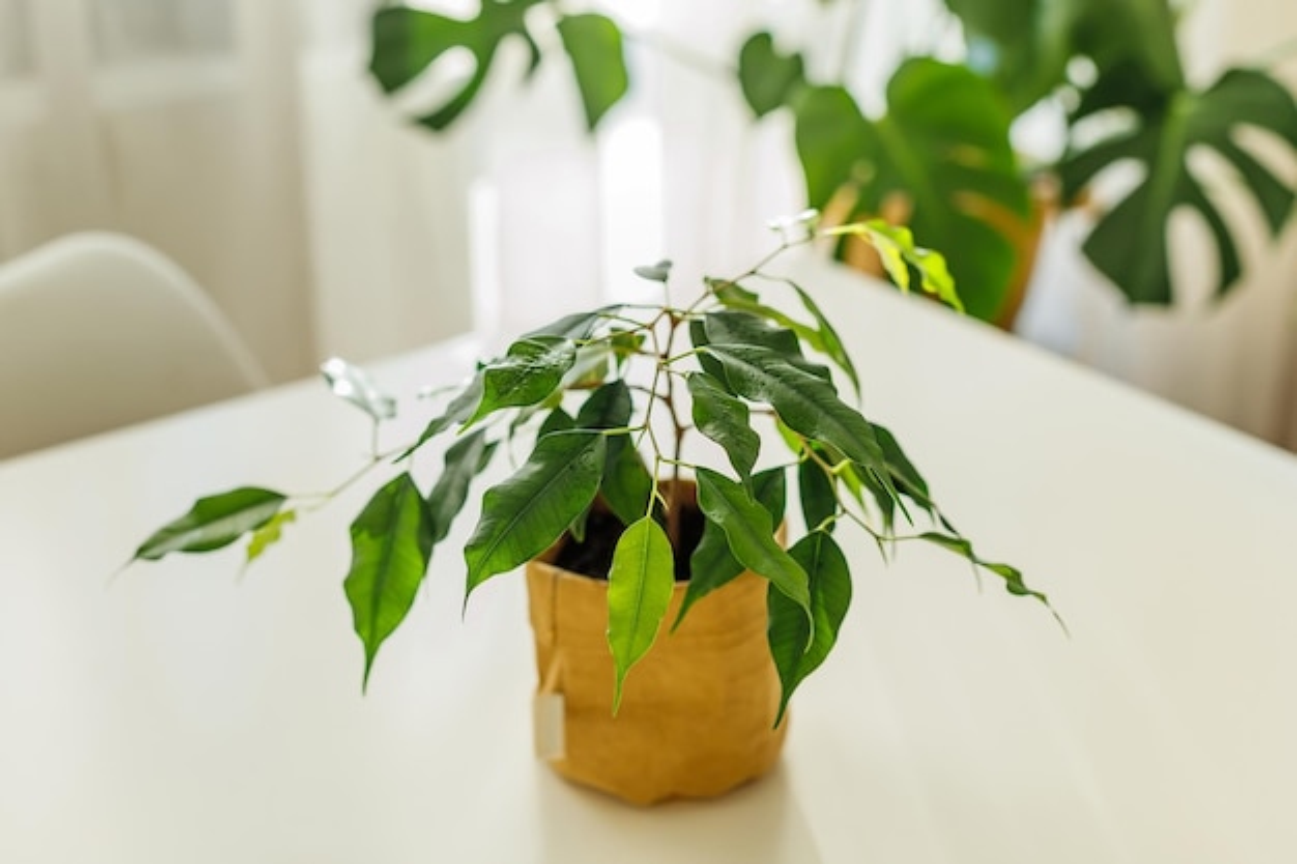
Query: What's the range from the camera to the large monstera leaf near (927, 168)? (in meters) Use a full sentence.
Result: Seen from the camera, the large monstera leaf near (927, 168) lies at a depth of 2.176 m.
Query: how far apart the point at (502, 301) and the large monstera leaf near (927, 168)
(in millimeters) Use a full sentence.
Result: The point at (502, 301) and the large monstera leaf near (927, 168) sit about 712 mm from each other.
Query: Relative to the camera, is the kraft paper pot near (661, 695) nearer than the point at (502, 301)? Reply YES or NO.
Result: YES.
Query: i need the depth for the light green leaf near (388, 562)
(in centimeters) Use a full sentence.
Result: The camera is separated from the light green leaf near (388, 562) by 123.6 cm.
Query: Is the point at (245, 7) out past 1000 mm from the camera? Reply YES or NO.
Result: YES.
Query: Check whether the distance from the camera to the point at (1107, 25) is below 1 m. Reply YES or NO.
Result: NO.
